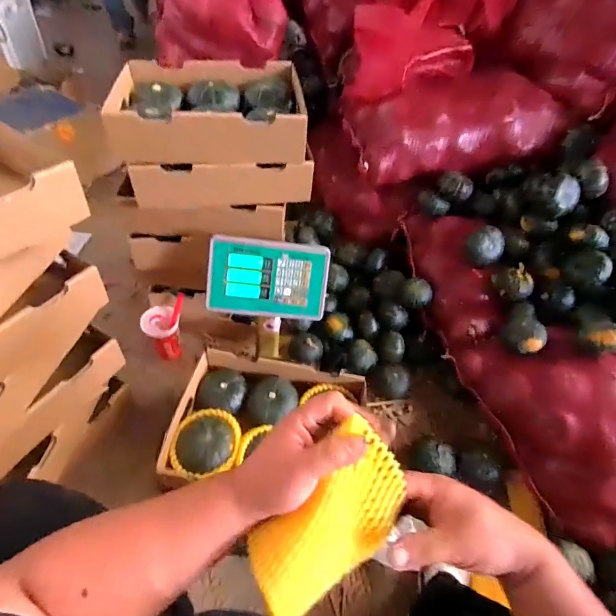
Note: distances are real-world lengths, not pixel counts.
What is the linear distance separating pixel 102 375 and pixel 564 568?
763 millimetres

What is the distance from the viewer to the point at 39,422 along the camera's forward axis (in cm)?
65.9

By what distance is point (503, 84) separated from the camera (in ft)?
3.59

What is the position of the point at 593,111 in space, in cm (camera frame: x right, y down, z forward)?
(80.8, -55.6, 107.7)

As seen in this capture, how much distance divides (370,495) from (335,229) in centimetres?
107.2

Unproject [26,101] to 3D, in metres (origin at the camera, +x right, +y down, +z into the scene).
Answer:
(-0.929, -0.684, 1.256)

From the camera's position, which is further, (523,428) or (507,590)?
(523,428)

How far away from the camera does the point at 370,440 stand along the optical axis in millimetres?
294

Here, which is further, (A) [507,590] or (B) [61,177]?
(B) [61,177]

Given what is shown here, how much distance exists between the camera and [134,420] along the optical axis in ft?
3.02

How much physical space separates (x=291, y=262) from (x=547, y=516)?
2.431 ft

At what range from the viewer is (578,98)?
1.10 meters

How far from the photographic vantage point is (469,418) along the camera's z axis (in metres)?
0.96

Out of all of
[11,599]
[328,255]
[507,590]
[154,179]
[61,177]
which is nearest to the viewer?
[11,599]

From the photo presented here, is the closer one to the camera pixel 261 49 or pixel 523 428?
pixel 523 428

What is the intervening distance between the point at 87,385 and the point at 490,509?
70.9 cm

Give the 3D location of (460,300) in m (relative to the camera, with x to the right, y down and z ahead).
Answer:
(0.416, -0.021, 1.039)

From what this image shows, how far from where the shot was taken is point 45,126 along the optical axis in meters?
1.29

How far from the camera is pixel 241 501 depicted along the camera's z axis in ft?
0.96

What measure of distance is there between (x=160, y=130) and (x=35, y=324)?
0.38 meters

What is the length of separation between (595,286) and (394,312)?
47.2 cm

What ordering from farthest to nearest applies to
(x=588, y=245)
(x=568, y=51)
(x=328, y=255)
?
(x=568, y=51) → (x=588, y=245) → (x=328, y=255)

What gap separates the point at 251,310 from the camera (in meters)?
0.79
